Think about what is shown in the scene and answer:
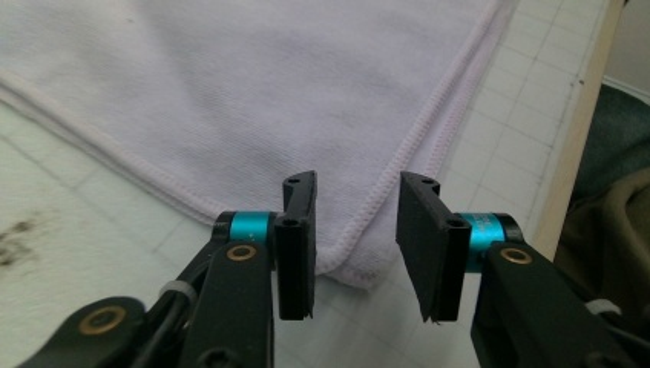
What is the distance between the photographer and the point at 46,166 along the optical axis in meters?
0.140

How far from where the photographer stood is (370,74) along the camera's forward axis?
17.8 cm

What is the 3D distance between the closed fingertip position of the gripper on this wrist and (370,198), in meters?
0.027

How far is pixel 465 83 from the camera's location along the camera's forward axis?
0.588 ft

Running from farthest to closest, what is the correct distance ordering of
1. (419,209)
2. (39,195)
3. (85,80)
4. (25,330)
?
(85,80) > (39,195) > (25,330) > (419,209)

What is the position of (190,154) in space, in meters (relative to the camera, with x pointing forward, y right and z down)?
(0.146, -0.059, -0.013)

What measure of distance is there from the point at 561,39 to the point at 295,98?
0.576ft

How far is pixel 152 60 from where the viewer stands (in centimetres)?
17.7

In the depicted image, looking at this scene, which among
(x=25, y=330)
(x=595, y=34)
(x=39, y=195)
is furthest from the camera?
(x=595, y=34)

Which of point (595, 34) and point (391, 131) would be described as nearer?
point (391, 131)

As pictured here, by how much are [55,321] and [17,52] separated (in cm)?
15.1

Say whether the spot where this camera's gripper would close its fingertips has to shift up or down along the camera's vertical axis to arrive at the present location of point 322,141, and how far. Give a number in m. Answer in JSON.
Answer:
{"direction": "up", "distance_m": 0.026}

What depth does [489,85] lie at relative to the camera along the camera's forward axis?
0.180 metres

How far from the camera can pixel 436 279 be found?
0.073 m

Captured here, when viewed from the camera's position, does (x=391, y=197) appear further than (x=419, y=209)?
Yes

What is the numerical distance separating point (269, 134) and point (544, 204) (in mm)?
125

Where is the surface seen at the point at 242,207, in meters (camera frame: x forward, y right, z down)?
(0.134, -0.032, 0.010)

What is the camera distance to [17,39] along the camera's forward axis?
180 mm

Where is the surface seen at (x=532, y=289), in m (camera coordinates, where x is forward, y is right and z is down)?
(0.060, 0.038, 0.019)

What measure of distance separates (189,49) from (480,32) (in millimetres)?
175

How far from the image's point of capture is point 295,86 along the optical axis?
0.171 meters

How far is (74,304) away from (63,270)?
1.4cm

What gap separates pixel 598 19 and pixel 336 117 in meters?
0.203

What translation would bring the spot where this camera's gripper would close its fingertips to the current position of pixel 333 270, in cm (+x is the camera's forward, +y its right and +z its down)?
(0.9, -0.7, 2.5)

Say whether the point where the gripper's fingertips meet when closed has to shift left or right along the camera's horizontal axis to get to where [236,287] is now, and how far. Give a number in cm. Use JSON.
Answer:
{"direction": "left", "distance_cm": 2.6}

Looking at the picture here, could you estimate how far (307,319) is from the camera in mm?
112

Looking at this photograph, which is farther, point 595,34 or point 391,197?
point 595,34
